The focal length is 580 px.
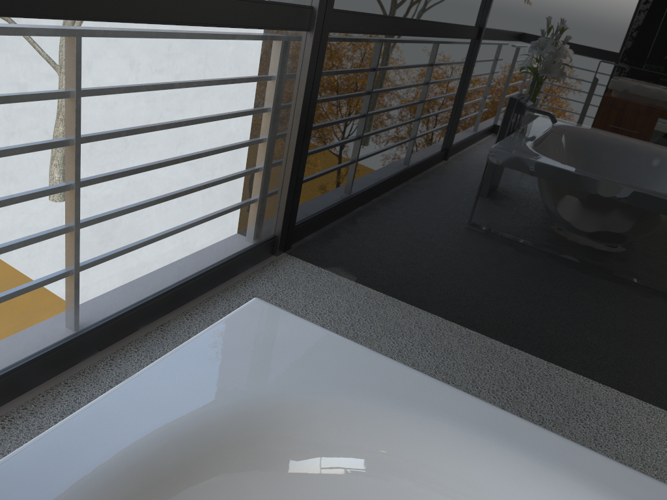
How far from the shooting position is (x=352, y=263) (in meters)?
2.56

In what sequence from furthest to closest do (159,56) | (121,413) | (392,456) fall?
(159,56)
(392,456)
(121,413)

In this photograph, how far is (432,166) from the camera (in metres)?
2.26

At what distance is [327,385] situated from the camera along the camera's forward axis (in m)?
1.08

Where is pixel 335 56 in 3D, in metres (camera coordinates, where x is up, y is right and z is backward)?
(0.75, 0.01, -2.31)

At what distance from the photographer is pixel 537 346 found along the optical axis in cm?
227

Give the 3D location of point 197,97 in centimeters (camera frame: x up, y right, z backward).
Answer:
(87, -81, -344)

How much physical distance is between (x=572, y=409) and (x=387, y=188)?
3.53 ft

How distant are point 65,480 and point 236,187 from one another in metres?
3.12

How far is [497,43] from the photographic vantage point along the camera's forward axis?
2023 millimetres

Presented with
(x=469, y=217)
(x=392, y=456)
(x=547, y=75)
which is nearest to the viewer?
(x=392, y=456)

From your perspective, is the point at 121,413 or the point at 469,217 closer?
the point at 121,413

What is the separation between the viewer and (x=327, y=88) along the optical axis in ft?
7.78

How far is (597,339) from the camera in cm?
216

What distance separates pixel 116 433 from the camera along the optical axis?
878mm

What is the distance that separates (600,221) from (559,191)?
0.58ft

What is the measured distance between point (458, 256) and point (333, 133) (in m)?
0.73

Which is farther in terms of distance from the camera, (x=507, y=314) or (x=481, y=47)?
(x=507, y=314)

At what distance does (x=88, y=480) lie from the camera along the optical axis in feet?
2.61

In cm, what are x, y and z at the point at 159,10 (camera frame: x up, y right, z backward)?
(63, -47, -155)

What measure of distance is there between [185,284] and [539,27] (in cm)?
153

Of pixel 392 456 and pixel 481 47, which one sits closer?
pixel 392 456

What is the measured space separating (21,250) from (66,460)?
2191 millimetres
